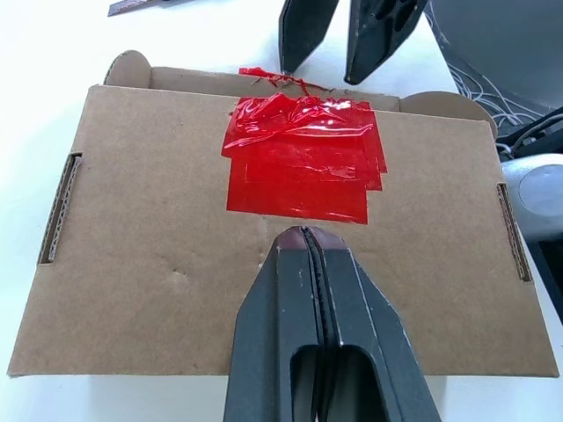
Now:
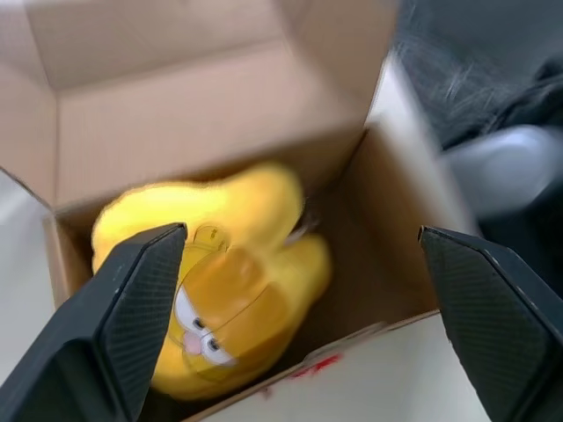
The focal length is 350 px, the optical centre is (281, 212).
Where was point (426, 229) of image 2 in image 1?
on the gripper
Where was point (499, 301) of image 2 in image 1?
on the gripper
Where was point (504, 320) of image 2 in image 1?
on the gripper
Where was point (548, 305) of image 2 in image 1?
on the gripper
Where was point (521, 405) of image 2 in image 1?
on the gripper
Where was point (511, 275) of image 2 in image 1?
on the gripper
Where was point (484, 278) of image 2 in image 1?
on the gripper
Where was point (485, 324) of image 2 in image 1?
on the gripper
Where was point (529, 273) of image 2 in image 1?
on the gripper
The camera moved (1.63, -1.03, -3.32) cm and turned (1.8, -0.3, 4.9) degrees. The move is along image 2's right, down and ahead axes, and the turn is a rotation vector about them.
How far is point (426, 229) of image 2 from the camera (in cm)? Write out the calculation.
In image 1: it moves with the camera, so can't triangulate
Depth by eye ~ 10.0 cm
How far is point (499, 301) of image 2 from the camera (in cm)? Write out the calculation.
In image 1: it moves with the camera, so can't triangulate
Depth by eye ~ 6.7 cm
